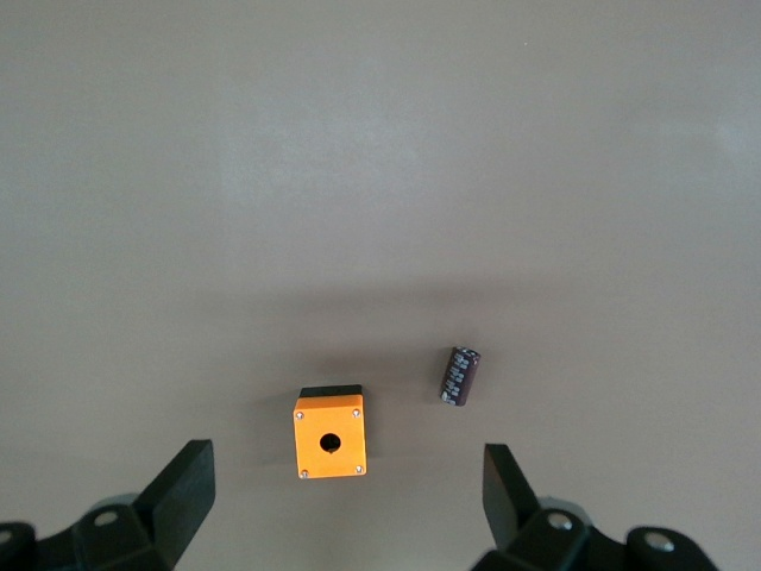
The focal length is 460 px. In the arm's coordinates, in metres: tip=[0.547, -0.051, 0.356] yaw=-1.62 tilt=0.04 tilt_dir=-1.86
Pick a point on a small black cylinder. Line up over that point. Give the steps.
Small black cylinder: at (464, 359)
Where the gripper would land: (357, 301)
Gap right in the image ≈ 0.118 m
Gap up in the image ≈ -0.065 m
Image right, in the arm's axes = (cos(yaw), sin(yaw)) = (cos(-1.62), sin(-1.62)) = (-0.049, -0.999)
Image up, in the arm's axes = (-sin(yaw), cos(yaw)) = (0.999, -0.049)
Move = gap right × image right + gap up × image up = 0.118 × (-0.049, -0.999) + (-0.065) × (0.999, -0.049) = (-0.071, -0.115) m
Goal = tip + move = (0.547, -0.051) + (-0.071, -0.115) = (0.476, -0.166) m
Distance to move = √((-0.071)² + (-0.115)²) = 0.135 m
Lined up already (within 0.02 m)? 0.135 ≥ 0.02, so no
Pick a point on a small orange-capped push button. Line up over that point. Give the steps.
Small orange-capped push button: at (328, 413)
Where the gripper would land: (357, 301)
Gap right in the image ≈ -0.031 m
Gap up in the image ≈ -0.109 m
Image right, in the arm's axes = (cos(yaw), sin(yaw)) = (cos(-1.62), sin(-1.62)) = (-0.049, -0.999)
Image up, in the arm's axes = (-sin(yaw), cos(yaw)) = (0.999, -0.049)
Move = gap right × image right + gap up × image up = -0.031 × (-0.049, -0.999) + (-0.109) × (0.999, -0.049) = (-0.107, 0.036) m
Goal = tip + move = (0.547, -0.051) + (-0.107, 0.036) = (0.440, -0.015) m
Distance to move = √((-0.107)² + 0.036²) = 0.113 m
Lined up already (within 0.02 m)? 0.113 ≥ 0.02, so no
